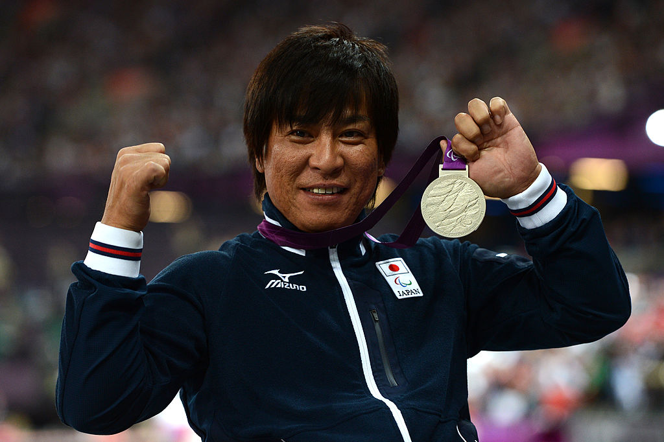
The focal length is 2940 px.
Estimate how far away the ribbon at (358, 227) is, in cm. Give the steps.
Opposite edges: (257, 230), (447, 139)
Physical size ~ 27.9 cm
Apparent size = sqrt((447 - 257)**2 + (230 - 139)**2) = 211 px
Distance = focal length * physical size / apparent size = 2940 * 27.9 / 211 = 388.7 cm
